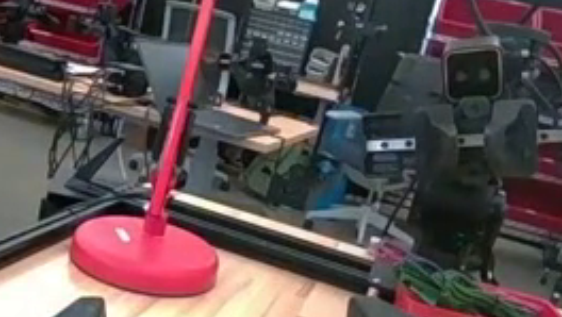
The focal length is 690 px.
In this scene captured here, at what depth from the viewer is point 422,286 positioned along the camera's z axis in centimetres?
63.5

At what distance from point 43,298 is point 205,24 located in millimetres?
307

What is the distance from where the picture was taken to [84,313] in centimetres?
9.4

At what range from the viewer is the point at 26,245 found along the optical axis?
2.043 ft

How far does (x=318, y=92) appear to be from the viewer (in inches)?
184.19

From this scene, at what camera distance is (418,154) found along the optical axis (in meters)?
0.602

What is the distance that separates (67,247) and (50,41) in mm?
2183

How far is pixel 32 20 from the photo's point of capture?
265.2 cm

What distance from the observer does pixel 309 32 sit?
4.991 meters

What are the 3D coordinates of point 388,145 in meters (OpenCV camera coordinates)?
(0.089, -0.010, 0.619)

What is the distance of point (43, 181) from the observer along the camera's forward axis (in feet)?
12.465

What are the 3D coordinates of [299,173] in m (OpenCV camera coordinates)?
(0.058, 0.061, 2.721)

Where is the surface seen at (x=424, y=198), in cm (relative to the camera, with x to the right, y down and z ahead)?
(14.3, 4.3, 73.9)

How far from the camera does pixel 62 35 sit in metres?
2.829

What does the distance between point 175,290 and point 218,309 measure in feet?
0.141

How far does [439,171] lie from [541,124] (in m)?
0.091
